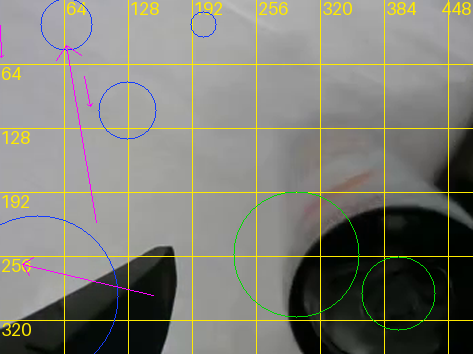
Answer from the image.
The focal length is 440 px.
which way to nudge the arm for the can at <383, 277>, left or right right
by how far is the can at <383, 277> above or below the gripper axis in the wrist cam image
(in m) down: 0.002
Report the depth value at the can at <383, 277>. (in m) 0.110
